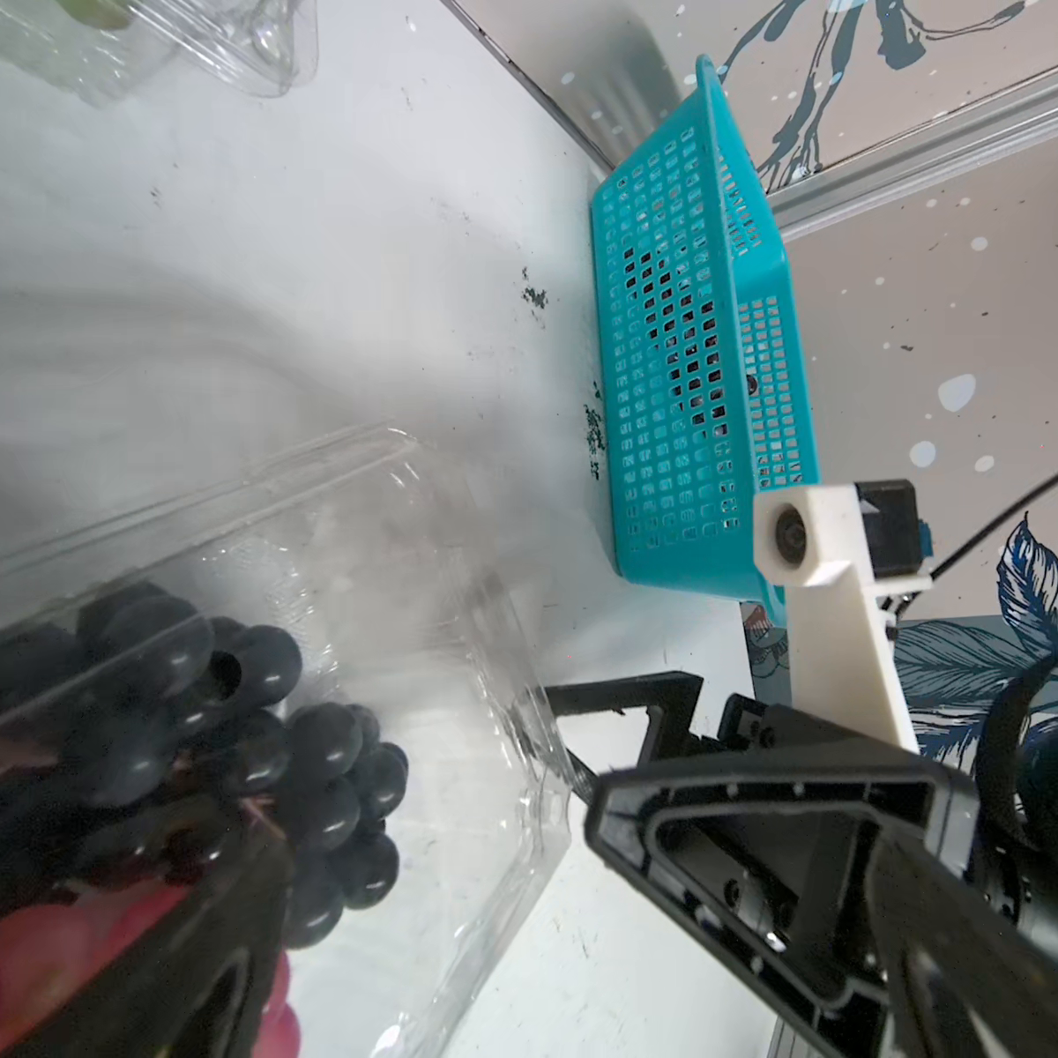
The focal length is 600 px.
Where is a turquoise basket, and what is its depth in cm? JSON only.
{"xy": [711, 424], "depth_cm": 34.9}
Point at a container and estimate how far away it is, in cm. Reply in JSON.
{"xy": [93, 46], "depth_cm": 16.4}
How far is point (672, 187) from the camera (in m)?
0.390
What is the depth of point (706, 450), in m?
0.352
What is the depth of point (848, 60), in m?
0.483
